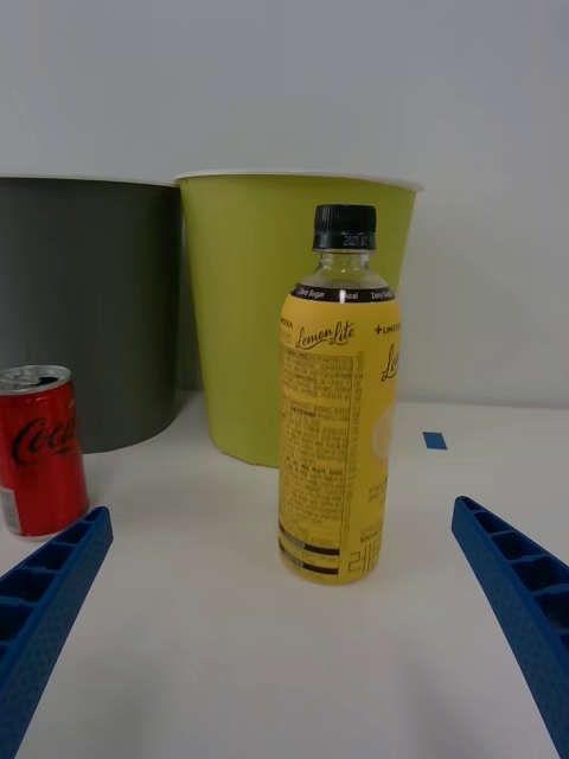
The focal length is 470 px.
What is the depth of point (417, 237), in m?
0.499
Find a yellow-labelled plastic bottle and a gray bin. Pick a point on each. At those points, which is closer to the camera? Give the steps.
Yellow-labelled plastic bottle: pixel (338, 338), depth ≈ 21.7 cm
Gray bin: pixel (101, 282), depth ≈ 36.6 cm
Depths: 21.7 < 36.6
Closer to the camera: yellow-labelled plastic bottle
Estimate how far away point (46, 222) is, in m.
0.333
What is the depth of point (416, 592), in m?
0.267
